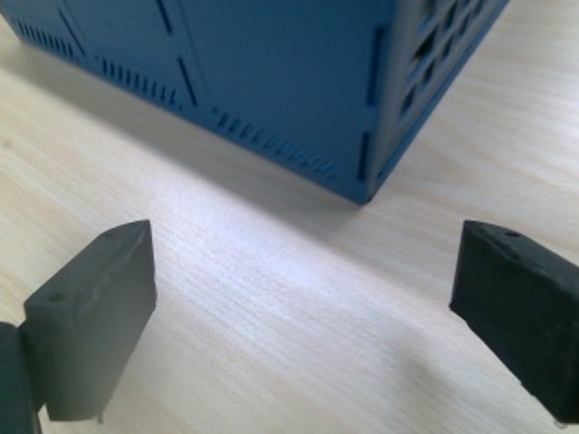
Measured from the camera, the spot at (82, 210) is 0.167 meters away.
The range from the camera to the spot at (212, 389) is 0.125 meters.
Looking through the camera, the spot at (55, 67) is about 0.226 meters away.
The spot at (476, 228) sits 0.091 meters from the camera.
